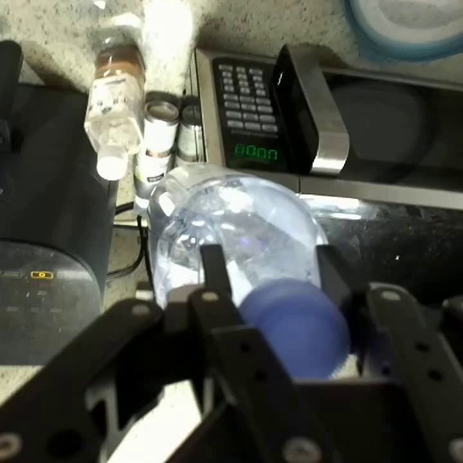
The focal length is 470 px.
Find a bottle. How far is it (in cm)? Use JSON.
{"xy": [115, 98], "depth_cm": 52.7}
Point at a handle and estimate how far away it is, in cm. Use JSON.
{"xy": [6, 58], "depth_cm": 55.3}
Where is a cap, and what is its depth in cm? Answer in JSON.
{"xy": [112, 156], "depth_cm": 51.7}
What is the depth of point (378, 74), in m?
0.64
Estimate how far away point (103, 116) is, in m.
0.51
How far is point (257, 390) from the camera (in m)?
0.09
